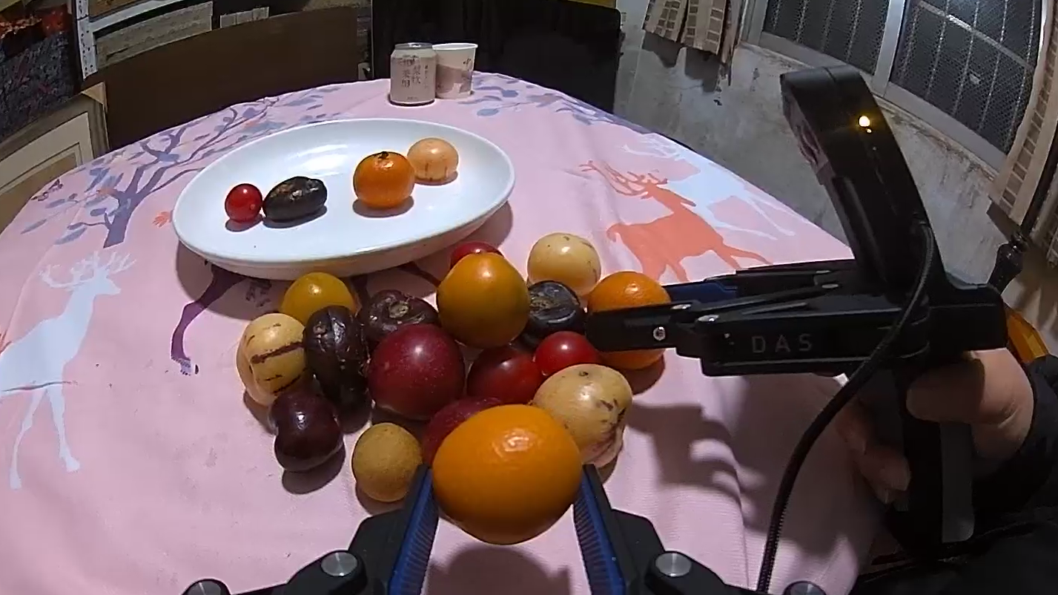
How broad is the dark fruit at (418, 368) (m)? 0.036 m
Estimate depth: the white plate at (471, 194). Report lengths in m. 0.329 m
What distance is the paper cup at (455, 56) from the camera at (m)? 0.544 m
